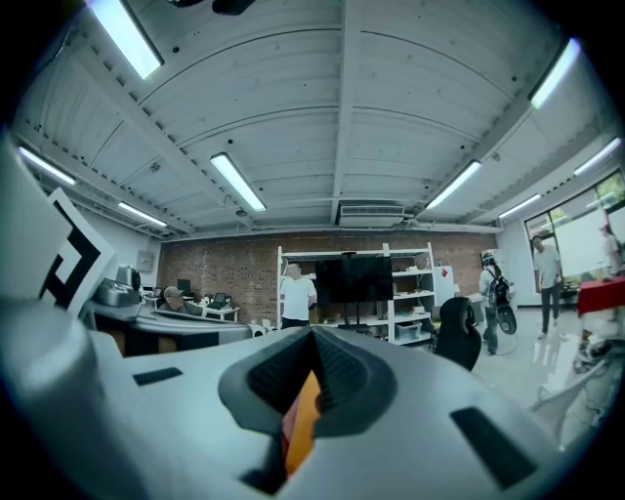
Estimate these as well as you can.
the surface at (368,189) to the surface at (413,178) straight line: 0.80 metres
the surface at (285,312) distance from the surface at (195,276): 3.01 metres
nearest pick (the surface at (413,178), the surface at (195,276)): The surface at (413,178)
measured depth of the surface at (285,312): 2.00 metres
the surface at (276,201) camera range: 2.45 metres
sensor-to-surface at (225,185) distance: 2.11 metres
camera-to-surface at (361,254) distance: 2.56 metres
